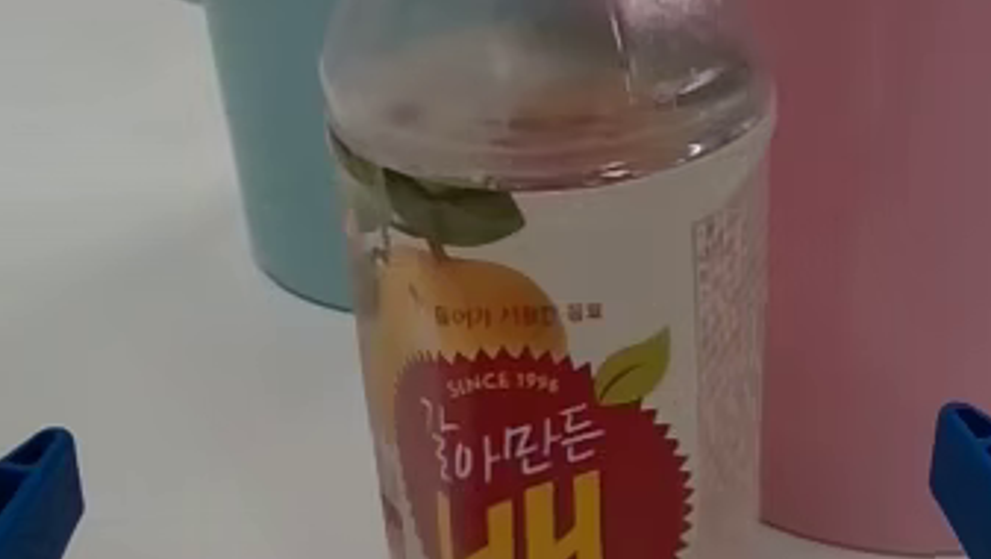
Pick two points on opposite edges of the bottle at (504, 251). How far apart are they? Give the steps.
Real span ≈ 6.0 cm
Edge pixels: (354, 271), (762, 217)
Apparent span = √((762 - 354)² + (271 - 217)²) = 412 px
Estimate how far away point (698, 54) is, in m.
0.152
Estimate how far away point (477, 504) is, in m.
0.168
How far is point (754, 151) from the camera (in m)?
0.160
